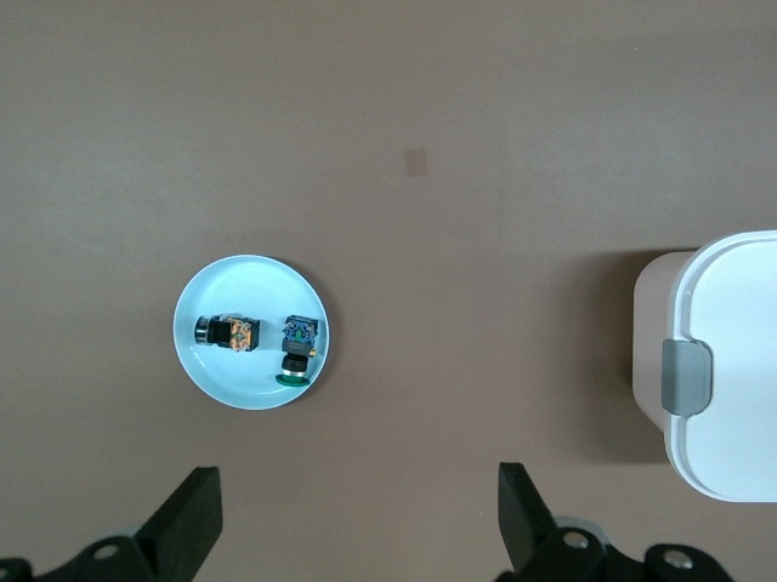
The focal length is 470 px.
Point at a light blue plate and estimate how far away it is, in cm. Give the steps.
Pixel: (251, 285)
Opposite edges: (174, 332), (327, 332)
Apparent span = 327 - 174 = 153 px
Actual span ~ 18.2 cm
Depth = focal length * actual span / apparent span = 470 * 18.2 / 153 = 55.9 cm
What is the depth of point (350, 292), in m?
0.55
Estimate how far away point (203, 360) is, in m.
0.57
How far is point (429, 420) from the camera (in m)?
0.57
